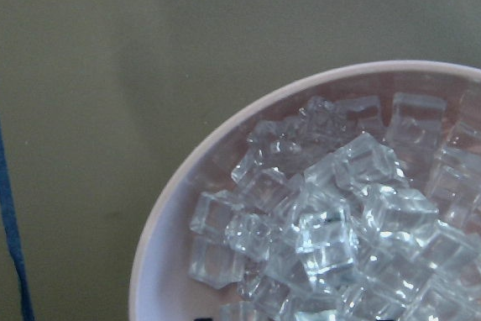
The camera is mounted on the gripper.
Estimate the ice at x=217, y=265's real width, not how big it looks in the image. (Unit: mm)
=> Best guess: 28mm.
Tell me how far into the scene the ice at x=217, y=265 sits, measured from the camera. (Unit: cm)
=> That's 19.9cm.
